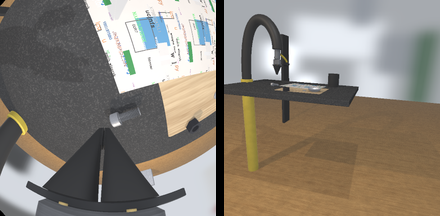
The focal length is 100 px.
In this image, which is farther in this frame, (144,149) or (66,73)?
(144,149)

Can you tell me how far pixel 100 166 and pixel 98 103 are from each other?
0.297m

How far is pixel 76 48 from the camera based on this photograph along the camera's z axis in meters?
0.117

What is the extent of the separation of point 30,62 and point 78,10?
122 mm

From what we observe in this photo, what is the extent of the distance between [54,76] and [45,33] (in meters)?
0.079

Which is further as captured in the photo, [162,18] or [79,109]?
[79,109]

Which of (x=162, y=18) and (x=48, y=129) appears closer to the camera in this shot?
(x=162, y=18)

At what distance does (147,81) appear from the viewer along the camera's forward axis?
140 millimetres

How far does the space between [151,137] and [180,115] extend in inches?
3.70

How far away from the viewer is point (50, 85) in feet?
0.498

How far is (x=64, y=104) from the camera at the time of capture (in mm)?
173

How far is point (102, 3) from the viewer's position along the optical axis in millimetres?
75

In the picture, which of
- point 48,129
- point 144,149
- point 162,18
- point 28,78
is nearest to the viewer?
point 162,18

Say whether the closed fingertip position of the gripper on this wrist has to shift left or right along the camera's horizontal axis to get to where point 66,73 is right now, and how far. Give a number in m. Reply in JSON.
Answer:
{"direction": "left", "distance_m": 0.066}

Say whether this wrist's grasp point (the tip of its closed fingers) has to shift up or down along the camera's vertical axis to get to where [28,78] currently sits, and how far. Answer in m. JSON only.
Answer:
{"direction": "up", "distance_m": 0.080}

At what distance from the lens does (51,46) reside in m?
0.113

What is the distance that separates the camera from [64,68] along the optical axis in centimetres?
13.4

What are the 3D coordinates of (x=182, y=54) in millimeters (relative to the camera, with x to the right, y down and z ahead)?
(121, -89, 105)

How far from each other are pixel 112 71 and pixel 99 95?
45mm

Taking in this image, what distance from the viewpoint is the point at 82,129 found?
0.688 ft

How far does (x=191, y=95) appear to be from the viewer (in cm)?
14.4

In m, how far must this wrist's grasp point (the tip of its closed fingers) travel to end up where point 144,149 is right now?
0.218

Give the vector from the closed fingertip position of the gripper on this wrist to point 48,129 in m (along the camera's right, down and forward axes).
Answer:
(-0.158, 0.036, 0.130)

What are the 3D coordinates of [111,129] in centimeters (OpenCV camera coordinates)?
(0.8, 4.8, 20.5)

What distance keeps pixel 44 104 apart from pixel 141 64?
201 mm

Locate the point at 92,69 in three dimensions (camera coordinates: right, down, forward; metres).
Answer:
(-0.023, -0.059, 0.135)

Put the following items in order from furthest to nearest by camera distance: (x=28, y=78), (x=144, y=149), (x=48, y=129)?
1. (x=144, y=149)
2. (x=48, y=129)
3. (x=28, y=78)
